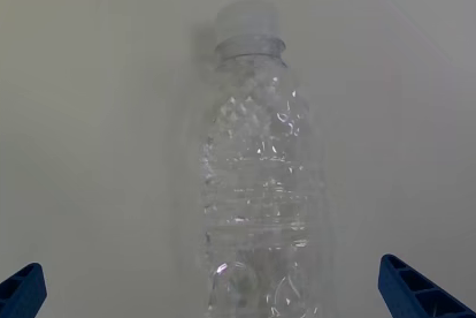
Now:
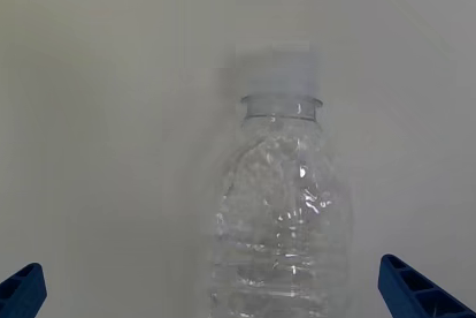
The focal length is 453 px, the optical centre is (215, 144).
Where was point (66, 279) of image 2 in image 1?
[68, 238]
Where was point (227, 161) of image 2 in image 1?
[207, 115]
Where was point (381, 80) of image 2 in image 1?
[332, 33]
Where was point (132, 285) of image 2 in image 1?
[132, 235]
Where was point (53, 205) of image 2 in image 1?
[51, 171]
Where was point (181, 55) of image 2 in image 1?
[156, 29]
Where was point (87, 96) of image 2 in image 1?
[75, 71]
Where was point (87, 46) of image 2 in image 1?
[72, 29]
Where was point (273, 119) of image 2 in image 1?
[244, 58]
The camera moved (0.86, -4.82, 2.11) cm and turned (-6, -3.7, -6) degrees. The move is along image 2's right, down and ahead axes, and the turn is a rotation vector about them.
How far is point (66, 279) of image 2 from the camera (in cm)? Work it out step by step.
Same point in image 1: (68, 238)
Lens distortion: small
With the camera's turn undone = (68, 238) rotated by (6, 3.7, 6) degrees = (95, 174)
Shift in y = 174 - 279 = -105 px
Pixels from centre = 174 - 144 = 30 px
Depth = (focal length * move down - pixels from centre * move ahead) / shift = (453 * (-4.82) - 30 * 2.11) / (-105) = (-2183.46 - 63.3) / (-105) = -2246.76 / (-105) = 21.4 cm
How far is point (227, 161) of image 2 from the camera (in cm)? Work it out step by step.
Same point in image 1: (207, 115)
Lens distortion: small
With the camera's turn undone = (207, 115) rotated by (6, 3.7, 6) degrees = (242, 68)
Shift in y = 68 - 161 = -93 px
Pixels from centre = 68 - 144 = -76 px
Depth = (focal length * move down - pixels from centre * move ahead) / shift = (453 * (-4.82) - (-76) * 2.11) / (-93) = (-2183.46 - (-160.36)) / (-93) = -2023.1 / (-93) = 21.8 cm
